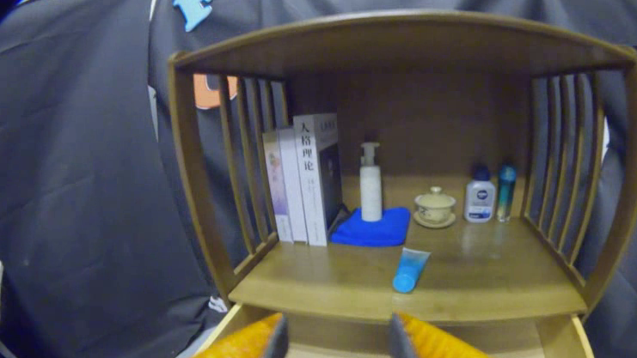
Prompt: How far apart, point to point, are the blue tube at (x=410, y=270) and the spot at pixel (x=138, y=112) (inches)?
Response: 45.3 in

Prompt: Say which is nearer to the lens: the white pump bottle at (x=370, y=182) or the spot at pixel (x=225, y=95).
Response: The spot at pixel (x=225, y=95)

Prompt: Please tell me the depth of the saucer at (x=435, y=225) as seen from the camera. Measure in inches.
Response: 20.0 in

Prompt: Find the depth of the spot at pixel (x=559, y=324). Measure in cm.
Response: 21.8 cm

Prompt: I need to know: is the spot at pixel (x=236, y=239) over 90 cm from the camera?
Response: Yes

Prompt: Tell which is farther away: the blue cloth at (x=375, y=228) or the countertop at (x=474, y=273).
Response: The blue cloth

